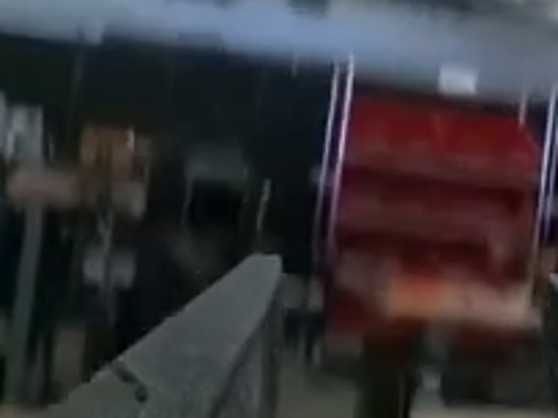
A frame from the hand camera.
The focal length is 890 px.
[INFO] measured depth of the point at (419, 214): 394.4 cm
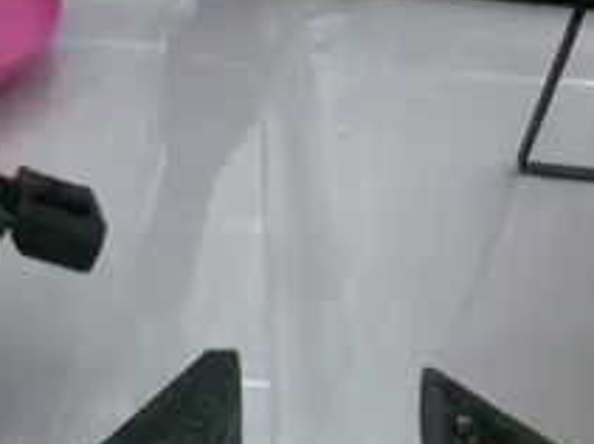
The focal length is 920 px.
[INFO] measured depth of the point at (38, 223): 31.2 cm
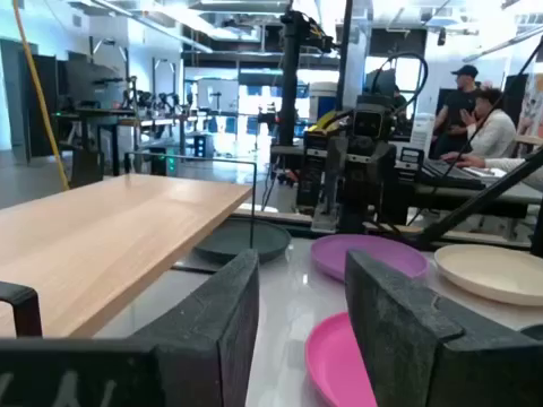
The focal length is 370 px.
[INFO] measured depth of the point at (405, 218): 105.0 cm
